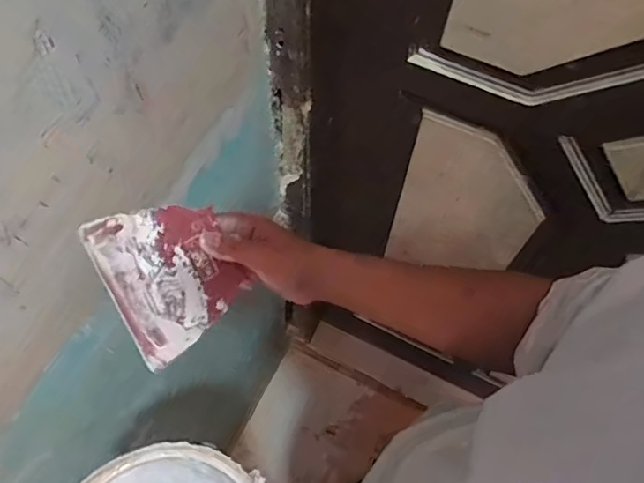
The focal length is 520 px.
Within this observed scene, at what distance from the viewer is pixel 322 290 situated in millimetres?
480

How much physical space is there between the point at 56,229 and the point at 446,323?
340 millimetres

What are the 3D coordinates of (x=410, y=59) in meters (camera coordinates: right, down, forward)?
(0.105, -0.216, 0.611)

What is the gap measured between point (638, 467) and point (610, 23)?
42.5 centimetres

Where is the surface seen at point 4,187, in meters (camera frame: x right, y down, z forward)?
(-0.207, -0.035, 0.337)

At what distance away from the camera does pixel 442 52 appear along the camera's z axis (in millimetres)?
590

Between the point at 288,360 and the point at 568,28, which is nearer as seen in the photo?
the point at 568,28

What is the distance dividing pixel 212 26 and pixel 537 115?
374 millimetres

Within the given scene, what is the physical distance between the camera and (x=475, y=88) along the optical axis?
0.603m

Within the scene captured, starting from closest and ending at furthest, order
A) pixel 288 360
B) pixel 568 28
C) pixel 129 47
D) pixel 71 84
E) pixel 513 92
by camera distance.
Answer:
pixel 71 84 < pixel 129 47 < pixel 568 28 < pixel 513 92 < pixel 288 360

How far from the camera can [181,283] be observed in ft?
1.399

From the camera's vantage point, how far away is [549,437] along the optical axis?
276 mm

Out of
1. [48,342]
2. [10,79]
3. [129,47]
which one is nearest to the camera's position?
[10,79]

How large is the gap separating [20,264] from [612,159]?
23.94 inches

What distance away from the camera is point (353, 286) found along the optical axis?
0.481 meters

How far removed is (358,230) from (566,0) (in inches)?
18.48

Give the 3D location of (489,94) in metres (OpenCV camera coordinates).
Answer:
(0.195, -0.171, 0.602)

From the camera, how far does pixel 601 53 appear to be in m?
0.514

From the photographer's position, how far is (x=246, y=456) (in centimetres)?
133.3

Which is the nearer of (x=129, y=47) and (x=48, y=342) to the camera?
(x=129, y=47)

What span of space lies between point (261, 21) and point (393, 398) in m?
1.089

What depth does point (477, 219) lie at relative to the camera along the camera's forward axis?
788 mm
